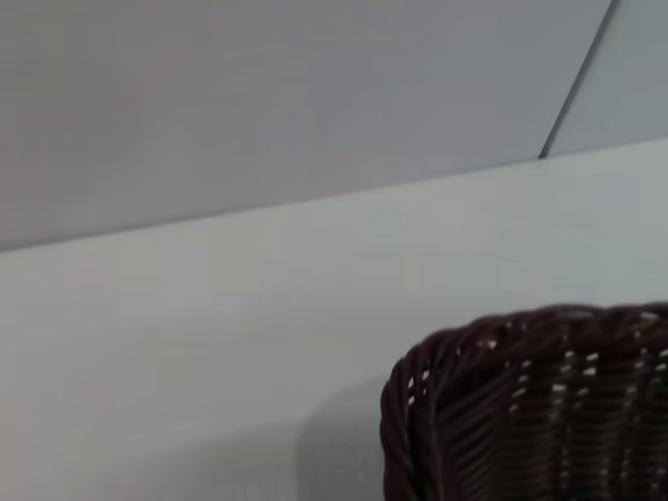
The surface at (x=539, y=56) is how far from the camera? A rough figure will do. Say it as you would aloud.
Answer:
Forty-three centimetres
What is the Euclidean distance between the surface at (x=475, y=36) and the surface at (x=539, y=65)? A rough figure will do. Say it as you would aloud.
Answer:
Five centimetres
Assess if the surface at (x=520, y=231) is at a larger distance from the camera than the surface at (x=475, y=36).
Answer:
Yep
Work out which of the surface at (x=57, y=140) and the surface at (x=592, y=33) is closer to the camera.
Answer:
The surface at (x=57, y=140)
Depth of the surface at (x=539, y=65) from the viewer? A rough figure will do. Say it as you would aloud.
Answer:
Forty-four centimetres
From the camera's point of view, is the surface at (x=211, y=411) more than 80 centimetres away?
Answer:
Nope
Next, the distance between the surface at (x=592, y=33) and the surface at (x=211, y=411). A rough figure will do. Say it as you would aloud.
Answer:
Twenty-four centimetres
